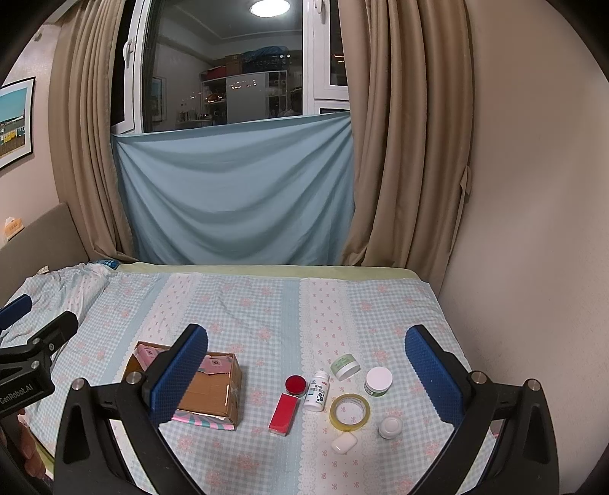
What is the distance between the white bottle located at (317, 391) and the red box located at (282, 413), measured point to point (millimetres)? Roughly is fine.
98mm.
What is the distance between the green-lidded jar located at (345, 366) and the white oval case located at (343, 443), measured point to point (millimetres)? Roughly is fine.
194mm.
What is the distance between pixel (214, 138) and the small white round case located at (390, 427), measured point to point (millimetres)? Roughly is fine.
1202mm.
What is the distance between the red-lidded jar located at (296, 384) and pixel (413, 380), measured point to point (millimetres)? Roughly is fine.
309mm.
